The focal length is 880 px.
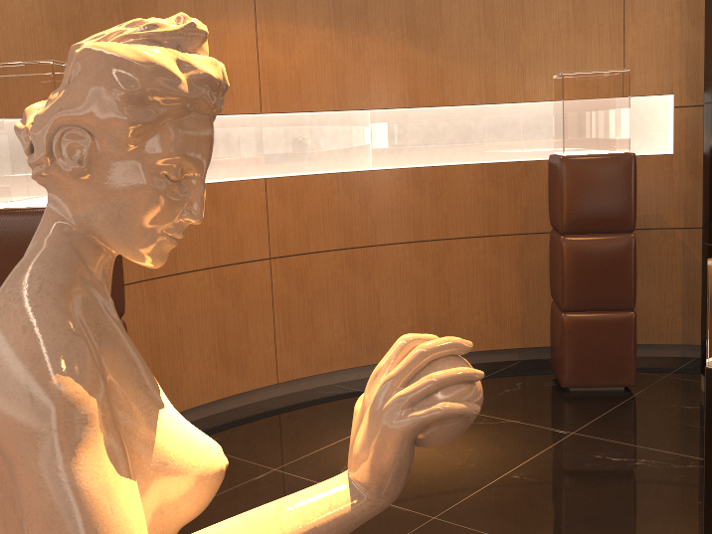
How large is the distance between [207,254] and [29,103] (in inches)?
93.5

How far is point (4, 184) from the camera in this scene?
121 inches

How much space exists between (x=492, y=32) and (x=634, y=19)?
0.96 m

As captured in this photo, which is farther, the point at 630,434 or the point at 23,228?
the point at 630,434

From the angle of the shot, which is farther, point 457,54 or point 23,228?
point 457,54

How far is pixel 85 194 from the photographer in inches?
36.4

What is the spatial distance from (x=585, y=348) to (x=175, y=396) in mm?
2550

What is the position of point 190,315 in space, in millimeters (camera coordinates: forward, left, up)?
(5262, 995, -292)

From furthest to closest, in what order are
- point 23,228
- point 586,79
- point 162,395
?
1. point 586,79
2. point 23,228
3. point 162,395

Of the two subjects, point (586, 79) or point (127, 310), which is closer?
point (127, 310)

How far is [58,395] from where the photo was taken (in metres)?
0.76

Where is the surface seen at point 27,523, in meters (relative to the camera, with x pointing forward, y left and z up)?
(0.76, 0.29, -0.22)

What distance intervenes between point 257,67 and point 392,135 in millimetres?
1077

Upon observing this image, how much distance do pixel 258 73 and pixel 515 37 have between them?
1.86 m

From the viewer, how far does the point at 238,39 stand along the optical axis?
5.36m

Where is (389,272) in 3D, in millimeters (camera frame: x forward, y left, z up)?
(6117, -229, -41)

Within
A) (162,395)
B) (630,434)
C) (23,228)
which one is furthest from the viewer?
(630,434)

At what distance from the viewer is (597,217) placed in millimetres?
5456

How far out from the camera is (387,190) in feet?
19.8

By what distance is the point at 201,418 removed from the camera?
545cm

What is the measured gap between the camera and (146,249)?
0.95 m

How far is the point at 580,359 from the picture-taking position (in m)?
5.60

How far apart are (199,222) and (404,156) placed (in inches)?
203
